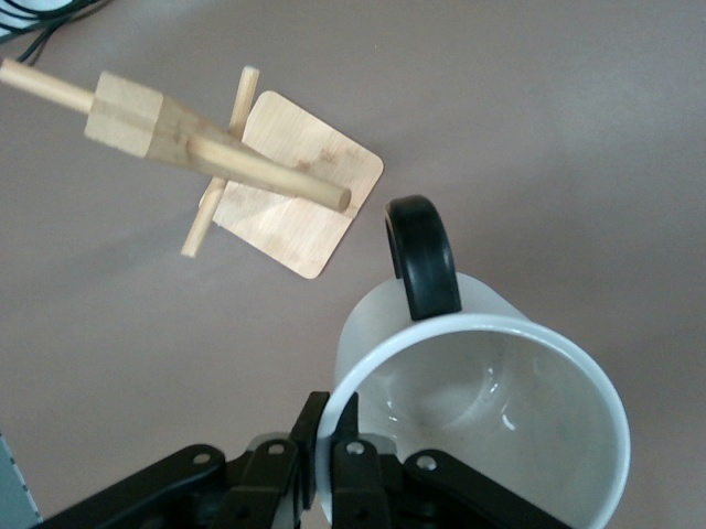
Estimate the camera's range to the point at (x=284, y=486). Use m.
Around 0.10 meters
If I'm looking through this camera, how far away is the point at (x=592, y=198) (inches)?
Around 19 inches
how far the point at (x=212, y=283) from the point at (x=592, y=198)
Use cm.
Around 46 centimeters
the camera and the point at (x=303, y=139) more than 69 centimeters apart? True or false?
False
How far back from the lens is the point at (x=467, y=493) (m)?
Around 0.10 meters
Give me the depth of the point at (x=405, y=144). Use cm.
Around 49 centimeters
